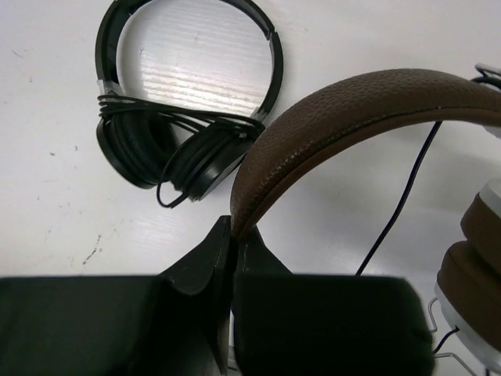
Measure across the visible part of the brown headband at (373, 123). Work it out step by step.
Real size ≈ 8.5 cm
Edge pixels: (233, 184), (469, 82)
Size in the image = √((469 − 233)² + (184 − 82)²) = 257 px
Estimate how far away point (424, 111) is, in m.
0.09
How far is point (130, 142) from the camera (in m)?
0.22
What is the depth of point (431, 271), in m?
0.29
